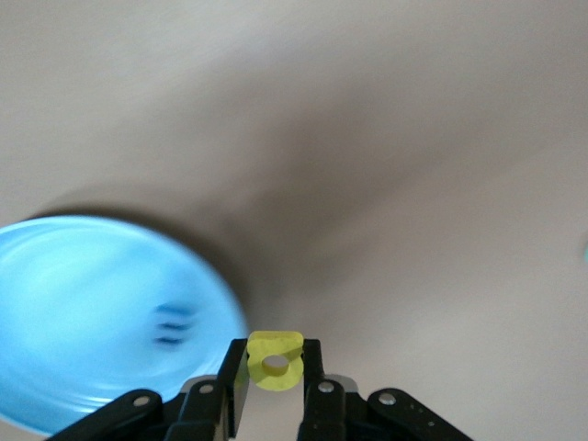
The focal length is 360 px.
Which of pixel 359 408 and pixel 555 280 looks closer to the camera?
pixel 359 408

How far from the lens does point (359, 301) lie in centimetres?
28.0

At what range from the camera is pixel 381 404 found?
0.347 feet

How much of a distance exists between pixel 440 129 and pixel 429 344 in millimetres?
184

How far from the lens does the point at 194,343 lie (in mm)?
270

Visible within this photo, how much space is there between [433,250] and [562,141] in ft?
0.376

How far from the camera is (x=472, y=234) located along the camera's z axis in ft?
0.876

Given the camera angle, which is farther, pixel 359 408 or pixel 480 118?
pixel 480 118

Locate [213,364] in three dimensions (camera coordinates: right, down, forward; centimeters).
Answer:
(-6.5, 10.8, 27.5)

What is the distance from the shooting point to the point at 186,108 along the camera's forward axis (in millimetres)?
208

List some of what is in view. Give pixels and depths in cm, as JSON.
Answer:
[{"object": "blue plate", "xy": [83, 312], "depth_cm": 25.1}]

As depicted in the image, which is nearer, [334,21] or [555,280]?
[334,21]

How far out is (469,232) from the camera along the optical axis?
0.266 metres

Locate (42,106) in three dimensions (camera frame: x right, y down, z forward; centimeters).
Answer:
(-14.3, -6.7, 19.9)

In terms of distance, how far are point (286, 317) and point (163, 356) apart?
0.326 ft

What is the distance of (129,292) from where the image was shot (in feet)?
0.815

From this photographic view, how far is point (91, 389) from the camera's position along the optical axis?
0.276 metres

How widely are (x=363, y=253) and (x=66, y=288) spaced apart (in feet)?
0.686
